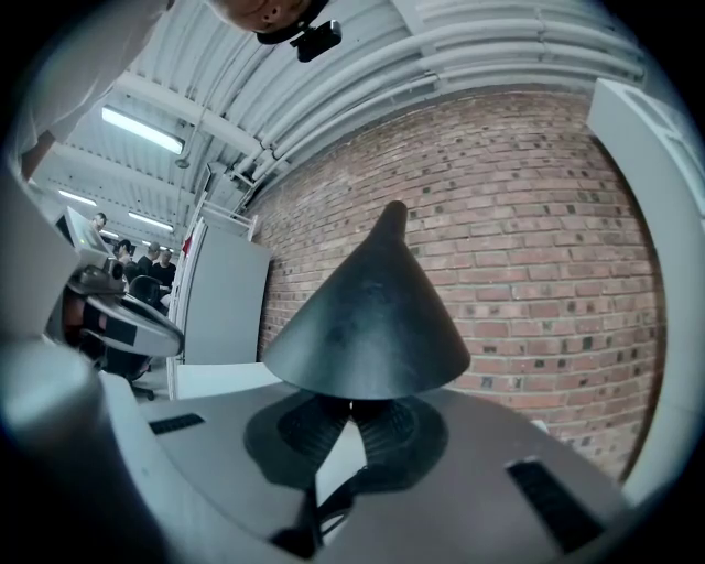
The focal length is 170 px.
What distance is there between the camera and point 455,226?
1.853 ft

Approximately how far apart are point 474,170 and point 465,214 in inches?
9.52

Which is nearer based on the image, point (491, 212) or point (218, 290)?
point (491, 212)

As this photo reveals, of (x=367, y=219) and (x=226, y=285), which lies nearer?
(x=367, y=219)

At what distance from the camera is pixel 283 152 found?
129.7 cm

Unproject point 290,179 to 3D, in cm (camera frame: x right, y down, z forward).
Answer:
(-66.1, -110.3, 153.2)

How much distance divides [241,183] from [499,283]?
2.697 metres

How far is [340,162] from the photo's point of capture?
1082 mm

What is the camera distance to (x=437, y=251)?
587 millimetres

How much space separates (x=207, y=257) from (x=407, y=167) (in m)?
1.247

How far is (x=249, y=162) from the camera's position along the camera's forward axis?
4.531 ft

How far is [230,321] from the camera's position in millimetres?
926

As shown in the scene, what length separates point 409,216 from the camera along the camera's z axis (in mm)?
686

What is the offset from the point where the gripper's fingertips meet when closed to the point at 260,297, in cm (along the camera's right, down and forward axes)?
(-66.6, 5.5, 101.5)

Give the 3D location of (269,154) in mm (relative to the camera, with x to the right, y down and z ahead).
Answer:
(-850, -1311, 1342)

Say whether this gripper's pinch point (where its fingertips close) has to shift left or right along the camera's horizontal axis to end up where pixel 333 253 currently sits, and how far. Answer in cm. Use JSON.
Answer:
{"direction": "left", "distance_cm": 10.1}

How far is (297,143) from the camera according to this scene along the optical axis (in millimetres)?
1209

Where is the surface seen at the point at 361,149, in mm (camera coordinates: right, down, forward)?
(64, -946, 987)

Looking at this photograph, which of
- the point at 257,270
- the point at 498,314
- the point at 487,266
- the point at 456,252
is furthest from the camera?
the point at 257,270

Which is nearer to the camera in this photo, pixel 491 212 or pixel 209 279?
pixel 491 212

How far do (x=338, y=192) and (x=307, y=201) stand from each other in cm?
32.2

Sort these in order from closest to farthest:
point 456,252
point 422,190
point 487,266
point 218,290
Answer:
point 487,266 < point 456,252 < point 422,190 < point 218,290

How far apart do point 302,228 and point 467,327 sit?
1133 millimetres

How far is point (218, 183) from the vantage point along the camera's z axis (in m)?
1.691

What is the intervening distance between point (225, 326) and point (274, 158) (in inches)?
63.41

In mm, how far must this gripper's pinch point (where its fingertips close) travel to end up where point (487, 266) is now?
606

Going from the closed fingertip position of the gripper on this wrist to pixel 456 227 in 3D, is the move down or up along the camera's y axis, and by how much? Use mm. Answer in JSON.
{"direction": "up", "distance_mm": 267}
